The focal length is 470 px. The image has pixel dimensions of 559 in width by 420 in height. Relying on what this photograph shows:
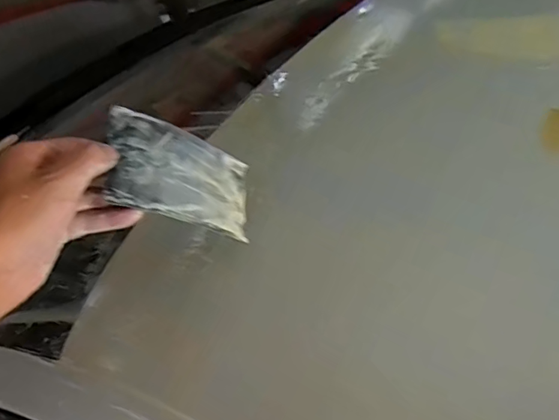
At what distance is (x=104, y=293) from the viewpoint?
0.540m

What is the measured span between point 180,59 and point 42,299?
1.051 metres

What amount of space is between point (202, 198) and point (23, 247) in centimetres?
14.2

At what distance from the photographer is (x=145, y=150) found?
0.343 metres

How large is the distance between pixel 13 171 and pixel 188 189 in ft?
0.414

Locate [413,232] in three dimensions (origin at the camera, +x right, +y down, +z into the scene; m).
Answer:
(0.170, 0.029, 0.599)

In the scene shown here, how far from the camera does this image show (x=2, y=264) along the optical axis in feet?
0.865

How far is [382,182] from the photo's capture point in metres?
0.600

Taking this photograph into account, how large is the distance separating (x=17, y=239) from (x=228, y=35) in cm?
125.7

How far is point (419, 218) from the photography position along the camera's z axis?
0.598m

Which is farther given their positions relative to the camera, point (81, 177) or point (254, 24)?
point (254, 24)

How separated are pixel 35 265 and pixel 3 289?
0.022 meters

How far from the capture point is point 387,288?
593 millimetres

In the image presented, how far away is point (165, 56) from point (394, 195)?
3.359 feet

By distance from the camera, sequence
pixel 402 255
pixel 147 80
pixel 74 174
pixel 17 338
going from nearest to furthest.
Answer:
pixel 74 174, pixel 17 338, pixel 402 255, pixel 147 80

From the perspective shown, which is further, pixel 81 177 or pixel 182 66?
pixel 182 66

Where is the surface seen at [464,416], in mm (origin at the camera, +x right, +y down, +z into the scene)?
(215, 240, 548)

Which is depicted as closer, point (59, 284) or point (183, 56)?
point (59, 284)

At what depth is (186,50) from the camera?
138.2 cm

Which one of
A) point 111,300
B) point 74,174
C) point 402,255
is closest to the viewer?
point 74,174

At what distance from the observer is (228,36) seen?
140.3cm

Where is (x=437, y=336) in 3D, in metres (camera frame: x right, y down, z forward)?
(0.194, 0.156, 0.580)

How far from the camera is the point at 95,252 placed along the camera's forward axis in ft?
1.667
